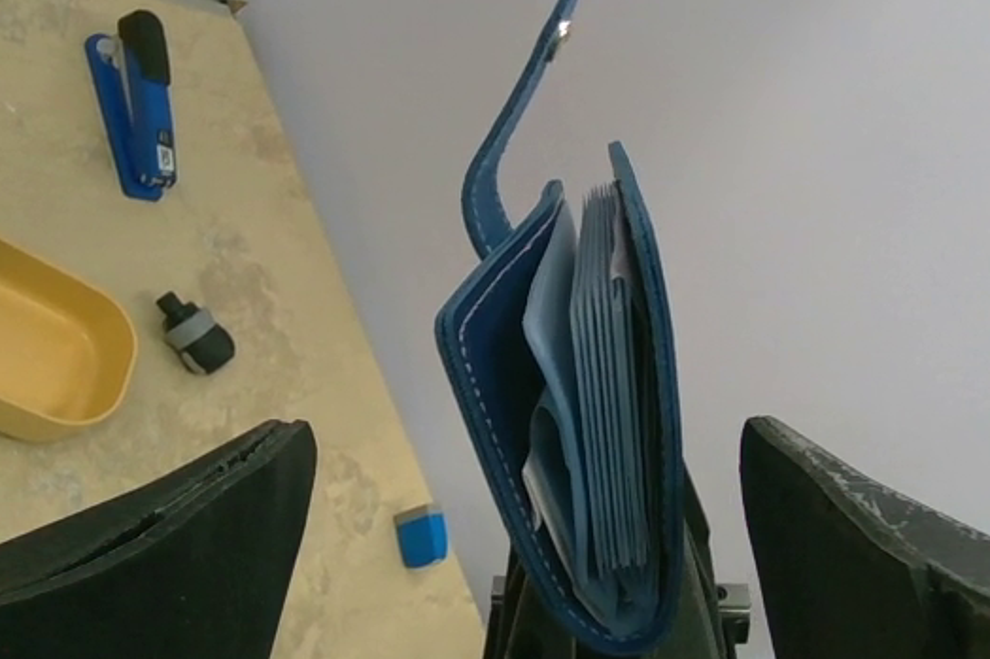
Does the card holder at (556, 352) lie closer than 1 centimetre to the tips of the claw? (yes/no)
No.

